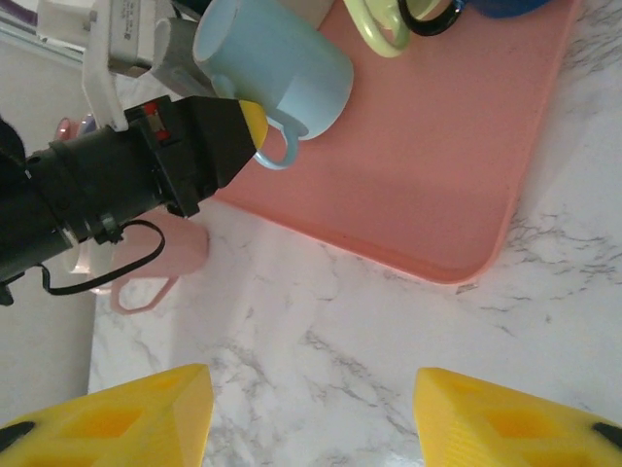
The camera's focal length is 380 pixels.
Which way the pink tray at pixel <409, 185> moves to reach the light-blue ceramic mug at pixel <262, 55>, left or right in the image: left.
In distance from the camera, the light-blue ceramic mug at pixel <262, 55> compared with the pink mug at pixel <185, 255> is closer.
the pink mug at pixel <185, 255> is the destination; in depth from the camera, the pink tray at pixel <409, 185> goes farther
